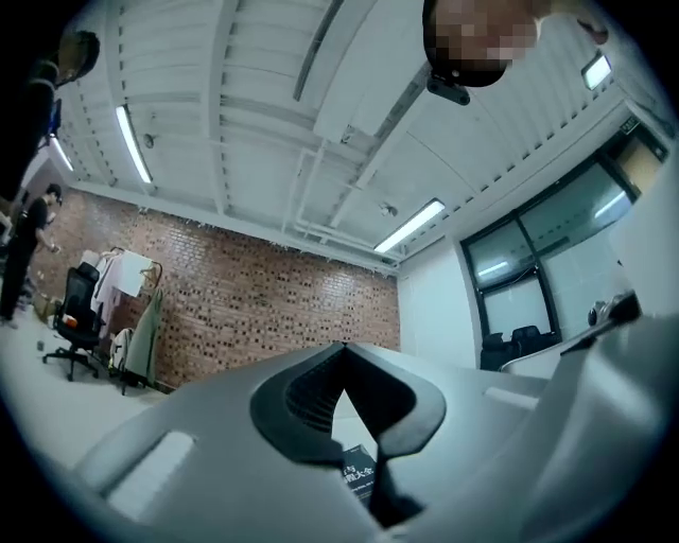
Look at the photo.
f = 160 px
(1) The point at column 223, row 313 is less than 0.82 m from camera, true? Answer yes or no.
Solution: No
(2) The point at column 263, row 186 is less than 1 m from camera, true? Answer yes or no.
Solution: No
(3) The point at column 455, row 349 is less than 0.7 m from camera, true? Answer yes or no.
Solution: No
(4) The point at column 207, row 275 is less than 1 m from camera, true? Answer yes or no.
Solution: No
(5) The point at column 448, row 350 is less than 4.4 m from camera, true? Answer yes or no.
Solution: Yes
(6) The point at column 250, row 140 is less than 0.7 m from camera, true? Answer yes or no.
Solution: No
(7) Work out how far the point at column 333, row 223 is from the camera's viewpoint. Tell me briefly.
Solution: The camera is 2.32 m from the point at column 333, row 223.
